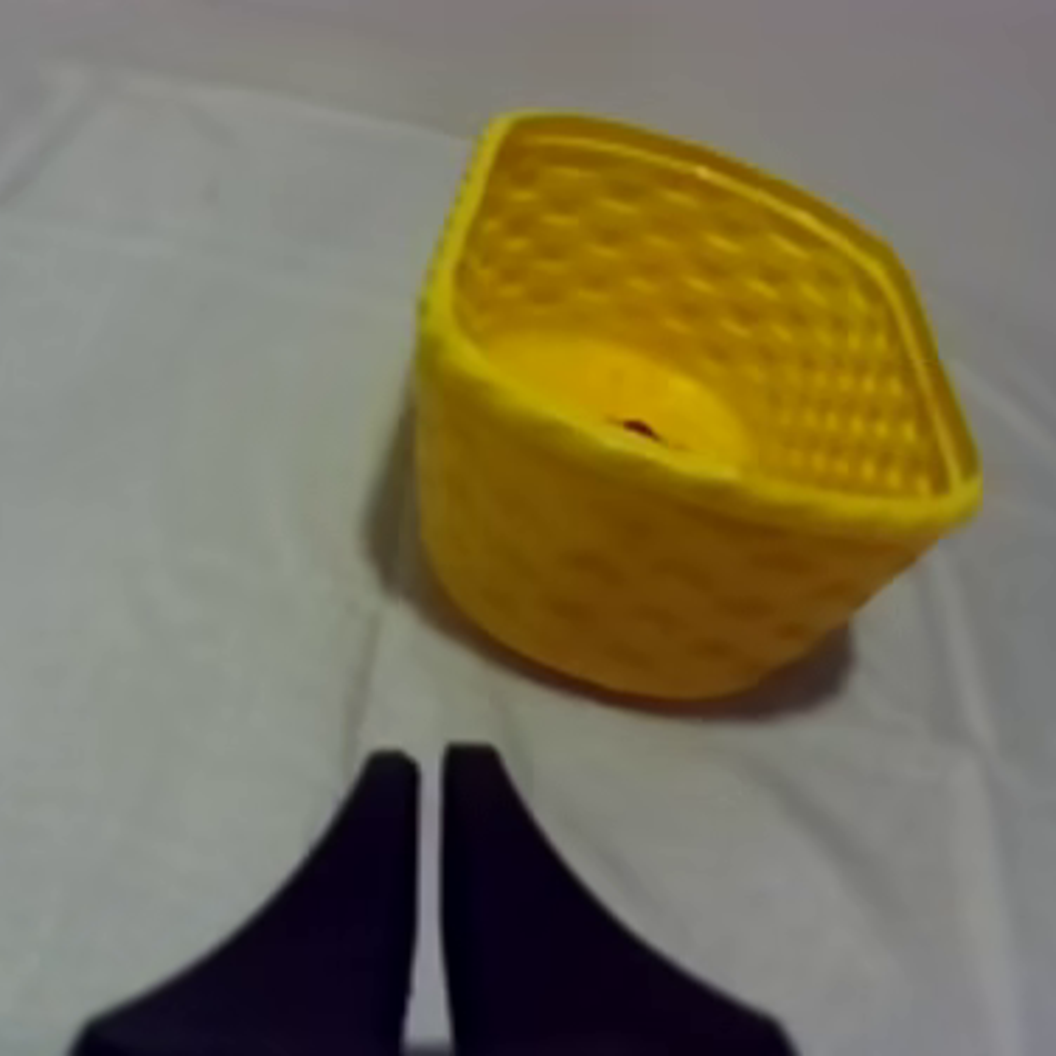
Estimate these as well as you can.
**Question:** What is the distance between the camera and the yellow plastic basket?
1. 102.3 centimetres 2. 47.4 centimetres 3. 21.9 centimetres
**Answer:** 2

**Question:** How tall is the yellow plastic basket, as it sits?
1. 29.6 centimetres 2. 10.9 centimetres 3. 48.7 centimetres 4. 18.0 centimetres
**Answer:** 2

